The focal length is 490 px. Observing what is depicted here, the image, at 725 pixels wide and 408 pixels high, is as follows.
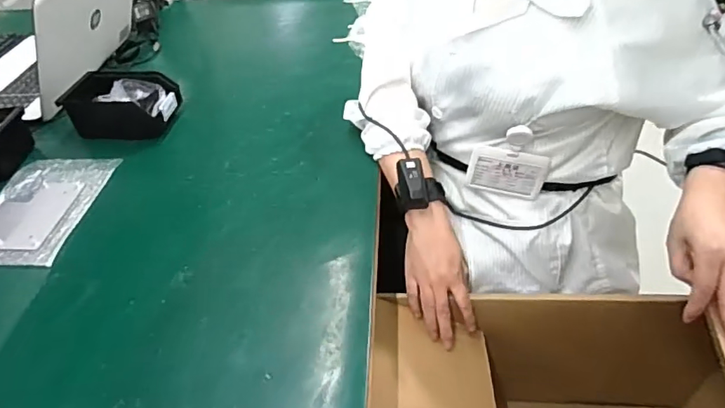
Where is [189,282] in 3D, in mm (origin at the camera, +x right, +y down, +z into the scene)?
(-206, 92, 574)

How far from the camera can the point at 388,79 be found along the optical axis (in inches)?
28.88

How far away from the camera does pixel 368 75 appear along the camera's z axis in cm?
76.2

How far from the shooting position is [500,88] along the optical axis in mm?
637

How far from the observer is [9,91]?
0.911m

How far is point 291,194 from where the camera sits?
677 mm

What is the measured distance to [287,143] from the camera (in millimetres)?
766

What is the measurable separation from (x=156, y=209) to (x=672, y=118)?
2.227 feet

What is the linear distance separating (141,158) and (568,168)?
0.644 m

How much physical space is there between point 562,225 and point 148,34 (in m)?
0.953

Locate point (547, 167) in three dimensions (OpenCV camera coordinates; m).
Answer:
(0.246, -0.050, 0.681)

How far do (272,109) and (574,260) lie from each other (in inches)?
21.18

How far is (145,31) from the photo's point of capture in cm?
107.9

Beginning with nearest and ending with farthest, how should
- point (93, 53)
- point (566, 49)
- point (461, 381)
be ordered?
1. point (566, 49)
2. point (461, 381)
3. point (93, 53)

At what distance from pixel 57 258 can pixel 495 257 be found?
60.5 cm

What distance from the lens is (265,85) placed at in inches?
36.57

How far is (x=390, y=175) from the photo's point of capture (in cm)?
70.7

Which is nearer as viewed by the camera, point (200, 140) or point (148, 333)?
point (148, 333)

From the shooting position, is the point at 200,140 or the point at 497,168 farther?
the point at 200,140

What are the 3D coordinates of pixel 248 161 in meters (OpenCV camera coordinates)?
(-0.176, -0.066, 0.741)

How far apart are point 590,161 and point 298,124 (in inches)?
17.13

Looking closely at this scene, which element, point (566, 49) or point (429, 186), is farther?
point (429, 186)

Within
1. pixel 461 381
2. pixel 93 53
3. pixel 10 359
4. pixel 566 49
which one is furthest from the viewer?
pixel 93 53
